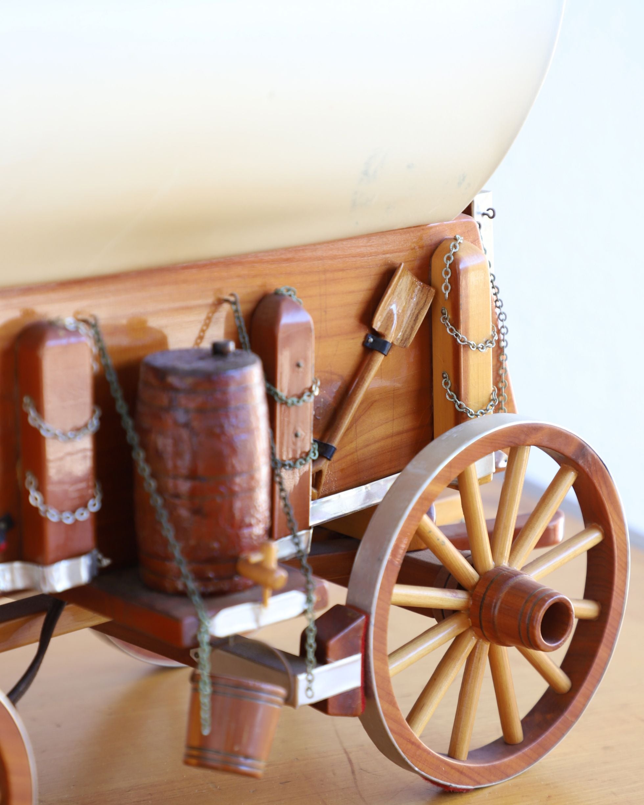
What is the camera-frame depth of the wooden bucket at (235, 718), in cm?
105.0
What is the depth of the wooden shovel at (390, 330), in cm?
116.7
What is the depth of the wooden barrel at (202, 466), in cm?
105.7
